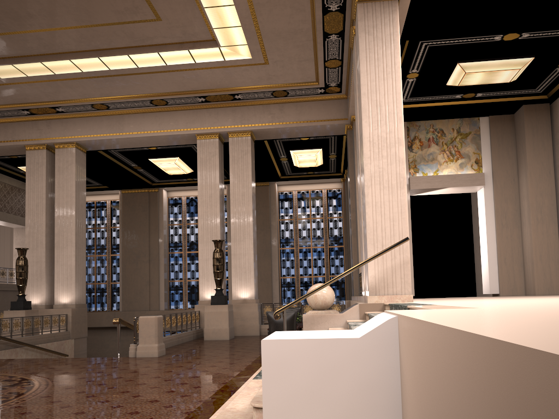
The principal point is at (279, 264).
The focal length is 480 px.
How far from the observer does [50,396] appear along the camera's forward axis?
575cm

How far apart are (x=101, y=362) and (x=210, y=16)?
766cm

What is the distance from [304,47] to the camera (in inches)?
472

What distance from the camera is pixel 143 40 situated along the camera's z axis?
1167 cm

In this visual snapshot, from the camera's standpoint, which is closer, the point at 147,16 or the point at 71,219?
the point at 147,16

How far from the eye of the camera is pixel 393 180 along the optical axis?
319 inches

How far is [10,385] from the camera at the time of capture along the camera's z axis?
21.7 feet

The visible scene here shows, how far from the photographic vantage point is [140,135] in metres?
15.3

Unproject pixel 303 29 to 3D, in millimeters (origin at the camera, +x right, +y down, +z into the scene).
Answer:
(564, -5470, 11164)

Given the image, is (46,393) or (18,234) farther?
(18,234)

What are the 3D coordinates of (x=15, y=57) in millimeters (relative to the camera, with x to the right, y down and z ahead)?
(-6765, -5312, 12327)

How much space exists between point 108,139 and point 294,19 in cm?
763

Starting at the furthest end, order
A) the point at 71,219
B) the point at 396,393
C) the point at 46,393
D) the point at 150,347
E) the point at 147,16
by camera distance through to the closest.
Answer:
1. the point at 71,219
2. the point at 147,16
3. the point at 150,347
4. the point at 46,393
5. the point at 396,393

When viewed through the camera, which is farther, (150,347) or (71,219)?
(71,219)

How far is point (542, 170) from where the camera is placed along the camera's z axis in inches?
527

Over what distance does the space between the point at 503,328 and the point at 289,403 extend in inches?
74.6

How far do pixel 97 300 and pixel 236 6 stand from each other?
54.3 feet

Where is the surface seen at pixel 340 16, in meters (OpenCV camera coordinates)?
(1.35, -5.45, 10.54)

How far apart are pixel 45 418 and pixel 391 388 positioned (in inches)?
133

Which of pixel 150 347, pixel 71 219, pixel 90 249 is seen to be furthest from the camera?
pixel 90 249

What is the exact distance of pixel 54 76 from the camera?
43.1 feet

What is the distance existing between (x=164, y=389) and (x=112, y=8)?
8609mm

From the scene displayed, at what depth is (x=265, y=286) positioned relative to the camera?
21.5m
